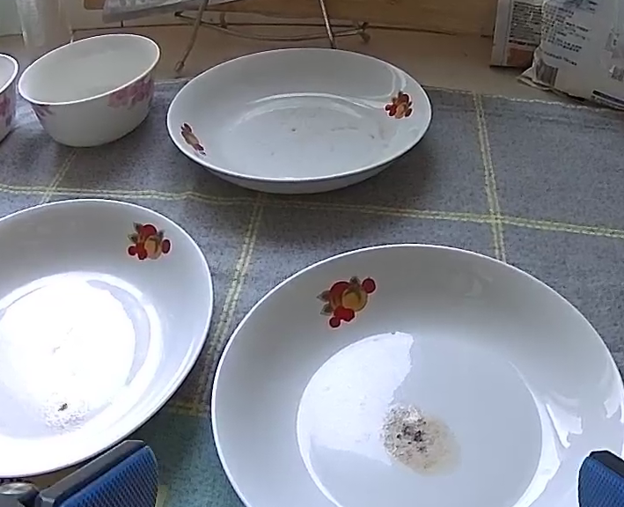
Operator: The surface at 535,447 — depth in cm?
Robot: approx. 28 cm
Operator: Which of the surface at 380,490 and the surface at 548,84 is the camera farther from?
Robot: the surface at 548,84
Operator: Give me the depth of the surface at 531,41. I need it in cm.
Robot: approx. 53 cm
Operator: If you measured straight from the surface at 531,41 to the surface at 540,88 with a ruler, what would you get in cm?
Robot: approx. 4 cm
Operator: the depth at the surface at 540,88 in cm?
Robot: approx. 53 cm
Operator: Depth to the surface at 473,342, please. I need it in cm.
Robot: approx. 32 cm
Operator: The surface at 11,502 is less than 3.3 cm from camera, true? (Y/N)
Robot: N
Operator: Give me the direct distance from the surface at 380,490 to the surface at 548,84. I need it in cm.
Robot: approx. 40 cm
